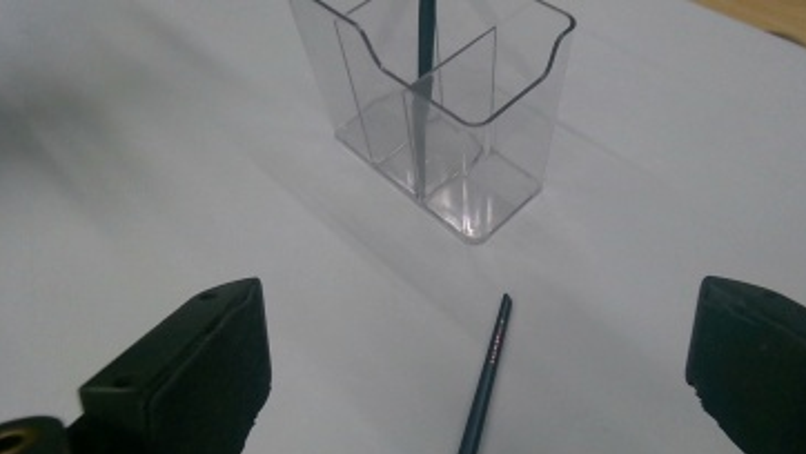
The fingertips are 12.2 cm off the table.
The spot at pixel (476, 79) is 6.5 cm above the table.
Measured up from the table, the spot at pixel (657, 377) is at 0.0 cm.
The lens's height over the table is 22.4 cm.
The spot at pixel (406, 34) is 7.0 cm above the table.
